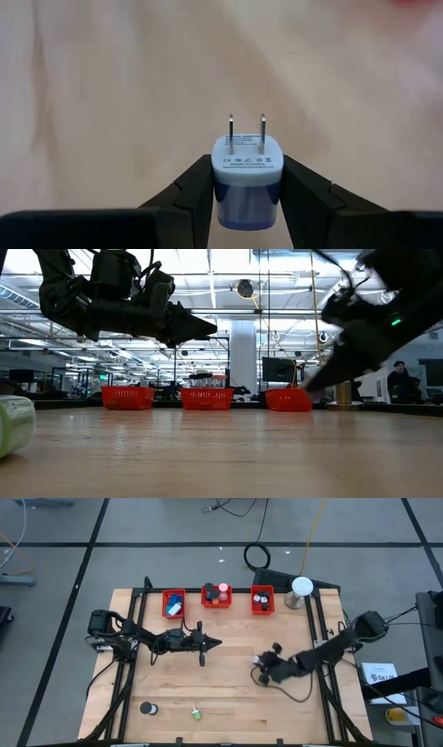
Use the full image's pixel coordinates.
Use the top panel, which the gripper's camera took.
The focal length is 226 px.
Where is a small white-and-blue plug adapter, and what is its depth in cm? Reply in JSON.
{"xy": [247, 181], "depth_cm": 8.3}
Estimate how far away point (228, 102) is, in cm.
18.8
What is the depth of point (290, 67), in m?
0.215
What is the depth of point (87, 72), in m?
0.198
